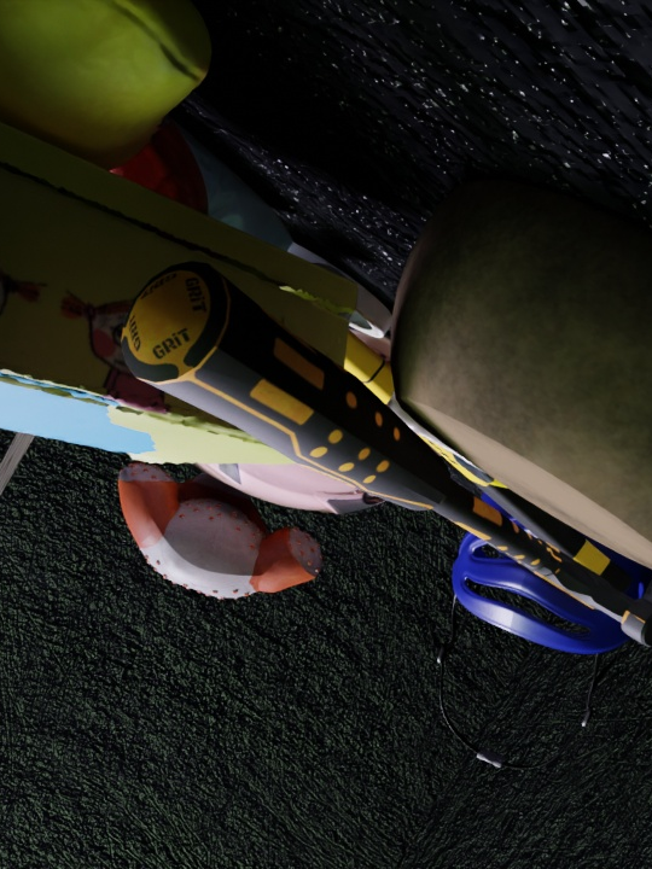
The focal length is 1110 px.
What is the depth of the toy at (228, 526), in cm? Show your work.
Edges: (118, 476), (315, 577)
Real size: about 17.4 cm
Apparent size = sqrt((315 - 118)^2 + (577 - 476)^2) = 221 px
Depth = focal length * real size / apparent size = 1110 * 17.4 / 221 = 87.4 cm
